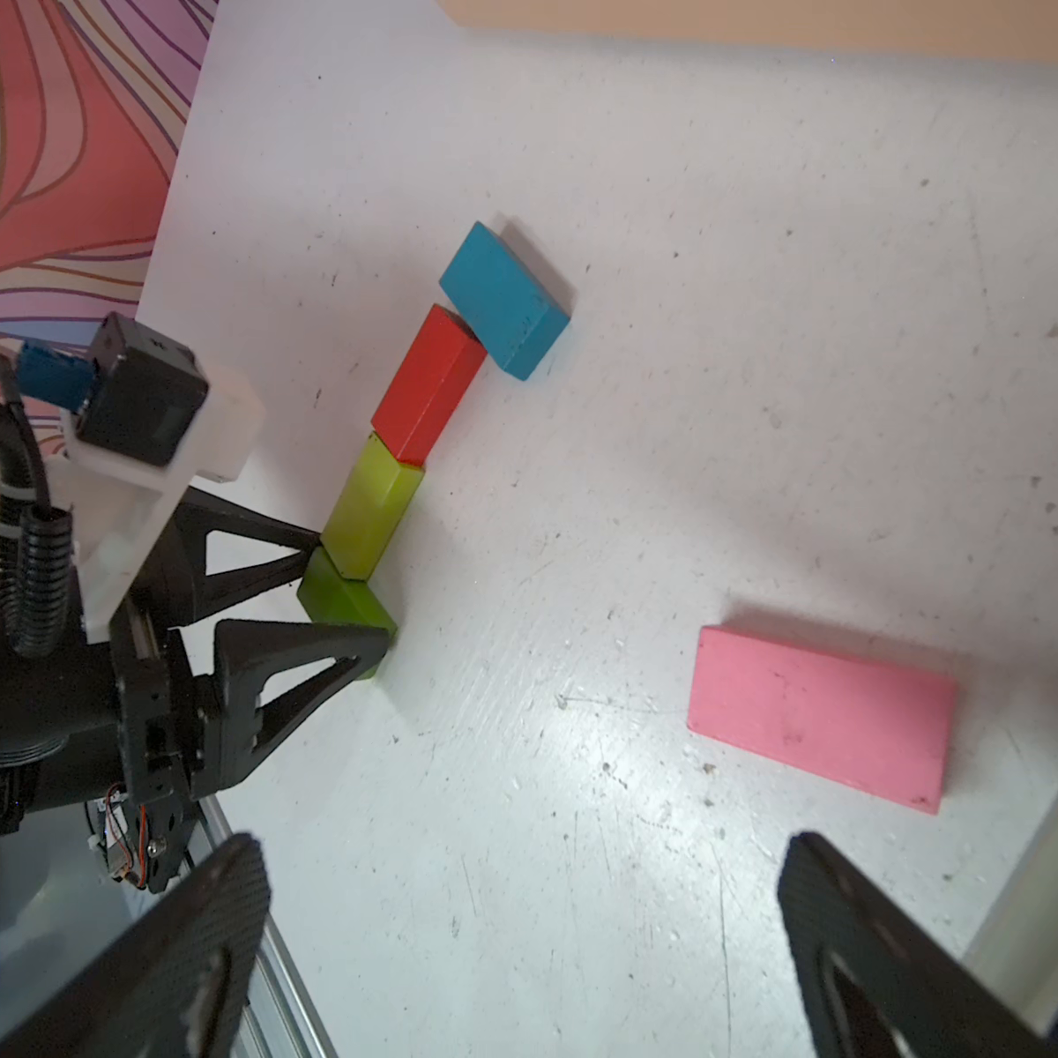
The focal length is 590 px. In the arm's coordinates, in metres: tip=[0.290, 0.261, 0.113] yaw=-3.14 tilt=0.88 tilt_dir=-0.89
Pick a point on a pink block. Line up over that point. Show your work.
Pink block: pixel (818, 717)
Where the gripper would land: (743, 767)
Error right in the image ~ 0.025 m
Error up in the image ~ 0.016 m
Image right, in the arm's axes = (cos(yaw), sin(yaw)) = (cos(-3.14), sin(-3.14)) = (-1.000, -0.002)
Image up, in the arm's axes = (-sin(yaw), cos(yaw)) = (0.002, -1.000)
Move = error right * image right + error up * image up = 0.025 * (-1.000, -0.002) + 0.016 * (0.002, -1.000) = (-0.025, -0.016) m
Goal = tip + move = (0.290, 0.261) + (-0.025, -0.016) = (0.265, 0.245) m
Length of the move = sqrt((-0.025)**2 + (-0.016)**2) = 0.030 m
Lined up before moving (within 0.02 m)? 0.030 >= 0.02, so no
